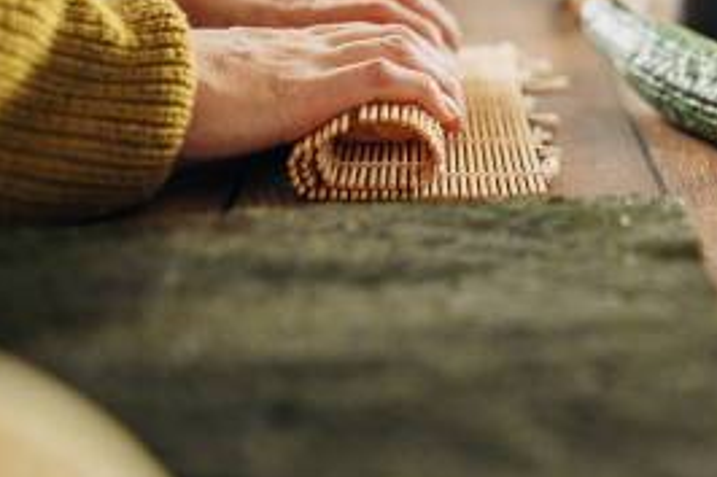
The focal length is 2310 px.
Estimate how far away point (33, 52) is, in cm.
115.4
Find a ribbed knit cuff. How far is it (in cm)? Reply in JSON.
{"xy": [154, 82], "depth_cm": 120.9}
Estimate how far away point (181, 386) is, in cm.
96.1
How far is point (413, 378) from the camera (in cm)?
96.7
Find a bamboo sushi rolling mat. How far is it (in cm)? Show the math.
Position in the image: (432, 152)
Edge pixels: (292, 179), (551, 117)
Apparent span = sqrt((551 - 292)^2 + (179 - 117)^2) = 266 px
Actual span ≈ 14.7 cm
Distance = focal length * actual span / apparent span = 2310 * 14.7 / 266 = 127.7 cm
